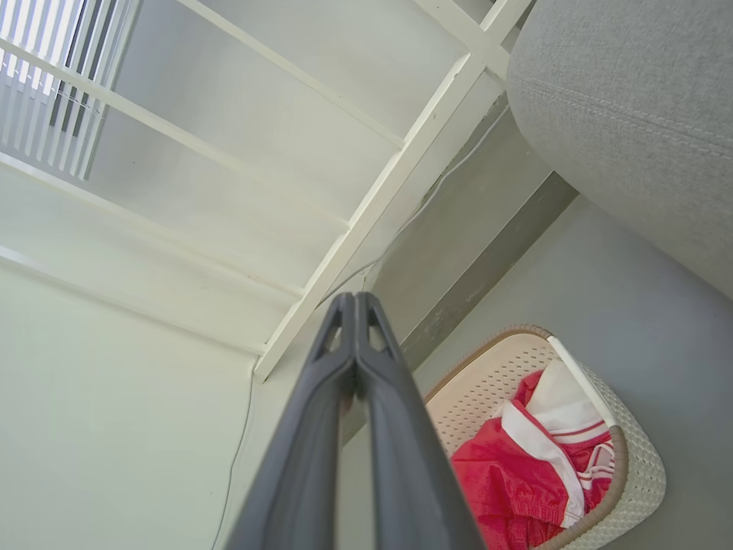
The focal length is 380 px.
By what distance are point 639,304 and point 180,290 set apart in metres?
0.887

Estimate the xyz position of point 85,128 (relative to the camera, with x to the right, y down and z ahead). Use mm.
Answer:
(-601, -314, 760)

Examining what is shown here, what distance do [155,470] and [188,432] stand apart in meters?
0.098

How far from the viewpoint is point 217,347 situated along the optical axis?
91.0 cm

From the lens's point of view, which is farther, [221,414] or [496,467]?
[221,414]

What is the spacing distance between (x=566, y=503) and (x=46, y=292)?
991 millimetres

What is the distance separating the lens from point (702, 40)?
19.5 cm

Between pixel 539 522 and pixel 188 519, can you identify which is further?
pixel 188 519

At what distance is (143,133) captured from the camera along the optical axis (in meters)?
0.842

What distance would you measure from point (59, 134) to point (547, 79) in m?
0.932

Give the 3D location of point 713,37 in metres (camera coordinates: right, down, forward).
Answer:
(0.177, -0.121, 0.190)

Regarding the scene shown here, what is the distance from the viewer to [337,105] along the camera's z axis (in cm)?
65.7

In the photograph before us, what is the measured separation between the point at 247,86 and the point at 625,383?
2.922ft

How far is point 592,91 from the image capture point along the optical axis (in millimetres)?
271

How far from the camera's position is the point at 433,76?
34.57 inches

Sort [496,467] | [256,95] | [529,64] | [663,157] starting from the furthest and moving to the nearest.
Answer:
[256,95], [496,467], [529,64], [663,157]

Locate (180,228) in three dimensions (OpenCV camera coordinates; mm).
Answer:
(-484, -121, 961)

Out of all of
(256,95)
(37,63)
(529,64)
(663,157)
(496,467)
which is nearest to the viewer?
(663,157)

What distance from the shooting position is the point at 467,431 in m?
0.562

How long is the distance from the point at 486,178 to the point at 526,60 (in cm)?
41.9

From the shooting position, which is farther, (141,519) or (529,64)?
(141,519)

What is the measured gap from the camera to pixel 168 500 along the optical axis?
79.8 centimetres

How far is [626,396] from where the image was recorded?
0.453 m
